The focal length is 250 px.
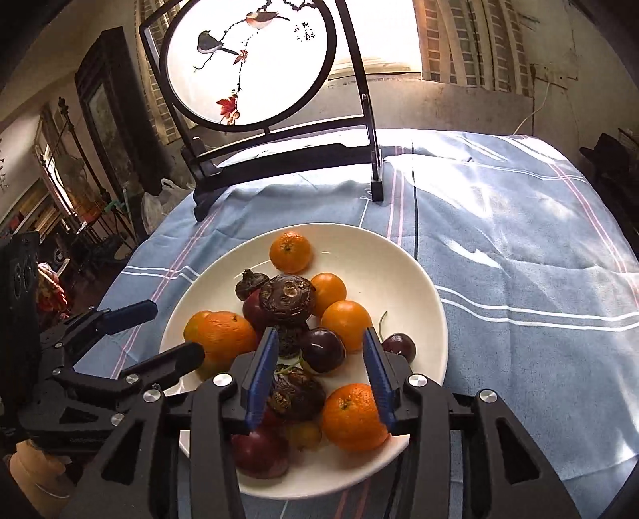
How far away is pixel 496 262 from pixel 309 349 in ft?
0.70

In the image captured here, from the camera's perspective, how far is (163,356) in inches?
4.14

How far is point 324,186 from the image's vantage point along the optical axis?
0.40 m

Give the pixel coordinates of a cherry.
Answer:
(399,347)

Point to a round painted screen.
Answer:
[248, 60]

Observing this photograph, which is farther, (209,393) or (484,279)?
(484,279)

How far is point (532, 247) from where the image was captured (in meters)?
0.21

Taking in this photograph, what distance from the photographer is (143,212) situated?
1.02 metres

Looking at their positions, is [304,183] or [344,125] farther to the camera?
[304,183]

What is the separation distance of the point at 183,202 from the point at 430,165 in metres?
0.54

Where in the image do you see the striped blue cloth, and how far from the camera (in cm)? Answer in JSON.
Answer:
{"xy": [519, 260], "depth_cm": 20.7}

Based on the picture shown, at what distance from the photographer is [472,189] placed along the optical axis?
30.5 cm

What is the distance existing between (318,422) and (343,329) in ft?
0.23

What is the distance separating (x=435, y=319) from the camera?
0.16 meters

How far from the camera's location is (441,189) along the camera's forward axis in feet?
1.05

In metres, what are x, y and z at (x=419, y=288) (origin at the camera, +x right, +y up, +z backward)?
(0.078, -0.013, -0.186)

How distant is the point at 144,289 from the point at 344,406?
36.7 cm

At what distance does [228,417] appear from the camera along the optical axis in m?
0.06

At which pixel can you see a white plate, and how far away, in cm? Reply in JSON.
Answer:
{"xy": [403, 280], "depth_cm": 20.0}

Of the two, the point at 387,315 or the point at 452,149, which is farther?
the point at 452,149

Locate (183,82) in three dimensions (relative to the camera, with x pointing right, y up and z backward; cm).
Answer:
(-23.7, 32.8, -27.9)
